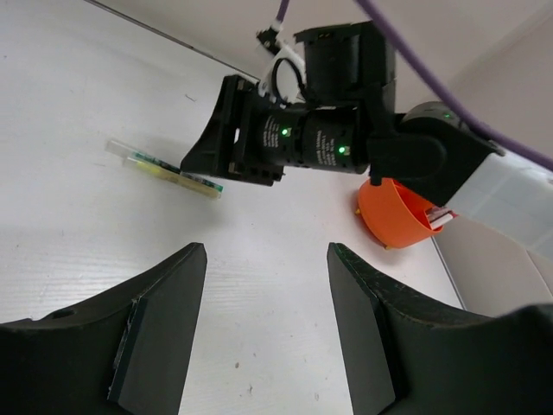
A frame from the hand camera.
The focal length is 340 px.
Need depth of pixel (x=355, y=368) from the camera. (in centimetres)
The z-distance from the camera to pixel (x=355, y=368) is 9.9 centimetres.

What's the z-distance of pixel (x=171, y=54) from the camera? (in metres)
In this image, the depth of pixel (x=171, y=54) is roughly 0.530 metres.

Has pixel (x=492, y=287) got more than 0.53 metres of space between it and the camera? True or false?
True.

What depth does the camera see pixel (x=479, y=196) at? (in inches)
Pixel (x=479, y=196) sits 9.6 inches from the camera.

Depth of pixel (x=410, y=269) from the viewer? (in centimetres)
Pixel (x=410, y=269) has a depth from the camera of 65.4 centimetres.

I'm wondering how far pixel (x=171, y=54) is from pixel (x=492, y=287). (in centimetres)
The straight-line distance between pixel (x=492, y=287) and pixel (x=171, y=54) is 78.7 centimetres.

